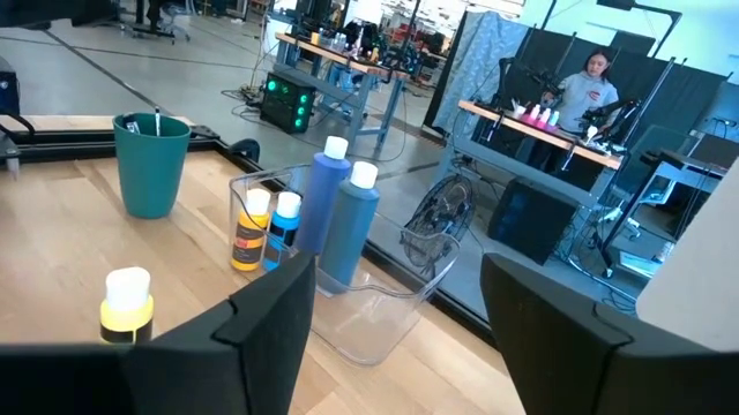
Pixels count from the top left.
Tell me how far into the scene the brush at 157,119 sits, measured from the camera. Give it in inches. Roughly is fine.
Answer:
In camera coordinates, the brush at 157,119 has a depth of 20 in.
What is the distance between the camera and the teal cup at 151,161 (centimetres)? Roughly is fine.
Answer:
From the viewpoint of this photo, the teal cup at 151,161 is 46 cm away.
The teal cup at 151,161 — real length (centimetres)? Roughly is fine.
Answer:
The actual length of the teal cup at 151,161 is close to 14 cm.
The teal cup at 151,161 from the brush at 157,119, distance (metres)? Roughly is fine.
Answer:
Going straight from the teal cup at 151,161 to the brush at 157,119 covers 0.08 m.
